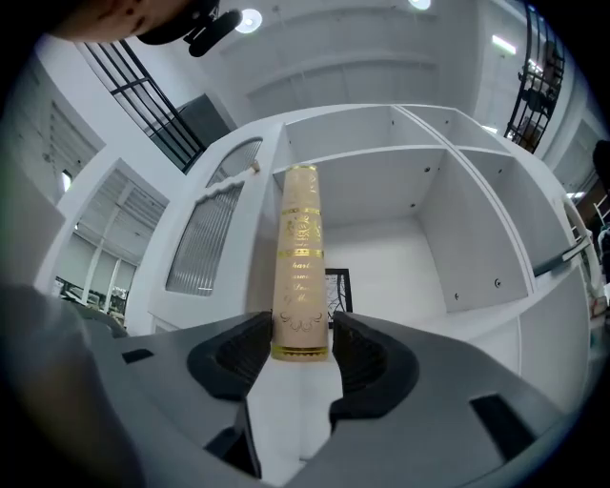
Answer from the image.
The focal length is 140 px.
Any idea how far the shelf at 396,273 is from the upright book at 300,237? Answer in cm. 34.5
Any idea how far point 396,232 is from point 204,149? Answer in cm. 304.9
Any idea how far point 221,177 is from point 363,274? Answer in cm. 49.0
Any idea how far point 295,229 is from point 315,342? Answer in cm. 9.2
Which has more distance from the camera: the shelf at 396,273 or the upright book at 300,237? shelf
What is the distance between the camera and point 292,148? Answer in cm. 48.3
